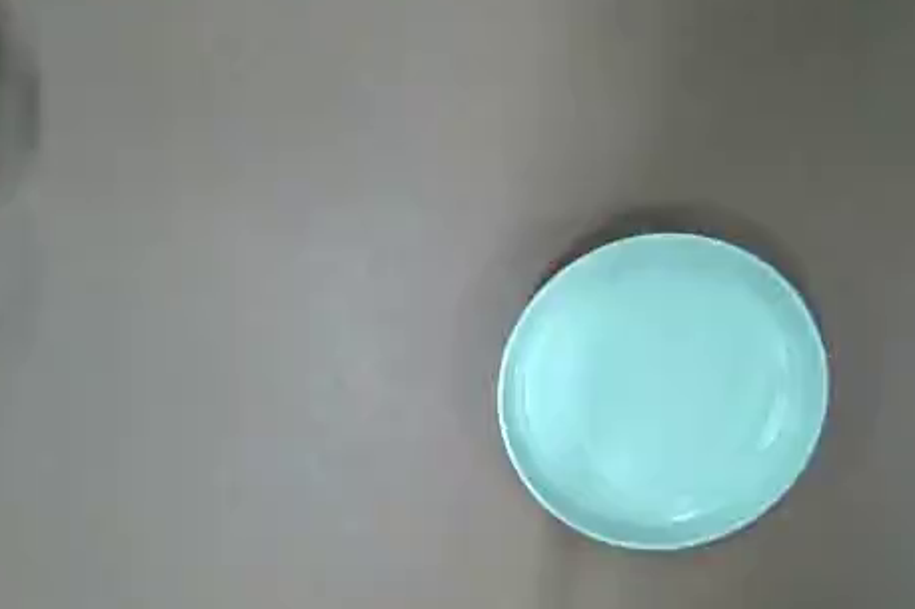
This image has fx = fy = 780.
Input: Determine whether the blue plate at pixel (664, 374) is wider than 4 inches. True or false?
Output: True.
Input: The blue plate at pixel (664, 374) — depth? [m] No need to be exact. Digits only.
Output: 0.49
